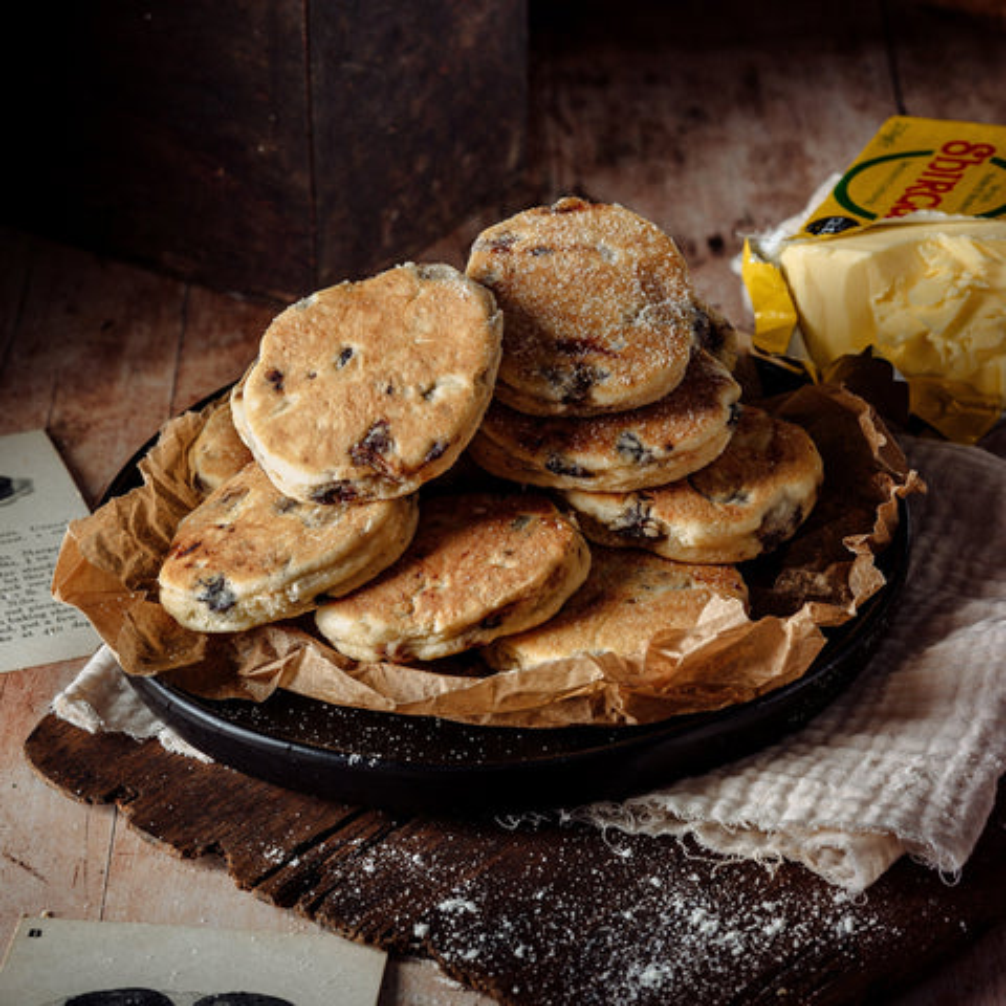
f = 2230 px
How far is the brown parchment paper from me, looking through this camera? Answer in cm. Round it. Leave out the unit. Answer: 56
How far off is the spot at pixel (657, 675) from whoever took this picture? Answer in cm. Round it. Leave out the unit. Answer: 56
Let me know whether the stack of welsh cakes at pixel (531, 413) is farther from the camera than 40 centimeters. Write 1 for yes and 0 for no. Answer: 1
